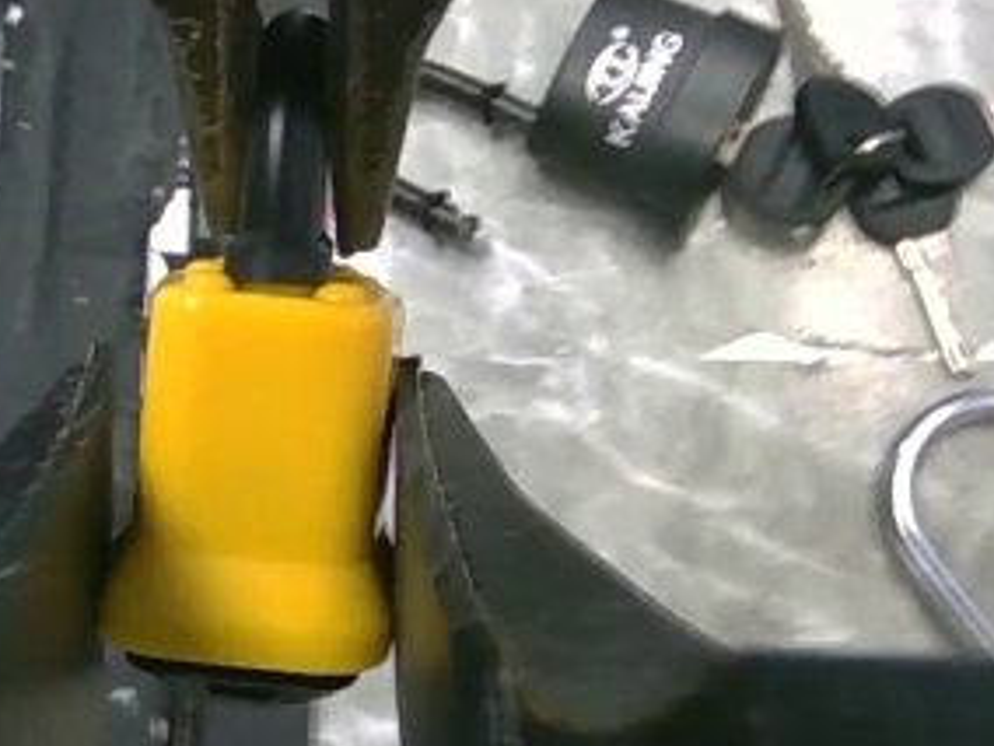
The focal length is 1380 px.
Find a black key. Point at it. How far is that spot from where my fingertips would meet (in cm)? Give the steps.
Where the fingertips would meet: pixel (256, 405), depth ≈ 14.9 cm
Black key: pixel (782, 190), depth ≈ 34.7 cm
Forward = object depth − fingertip depth = 34.7 − 14.9 = 19.8 cm
Right of the fingertips ≈ 12.6 cm
Down from the fingertips ≈ -2.9 cm
Total distance = √(forward² + right² + down²) = √(19.8² + 12.6² + (-2.9)²) = 23.6 cm
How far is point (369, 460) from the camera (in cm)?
12.7
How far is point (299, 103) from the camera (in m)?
0.132
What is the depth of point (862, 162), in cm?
33.8
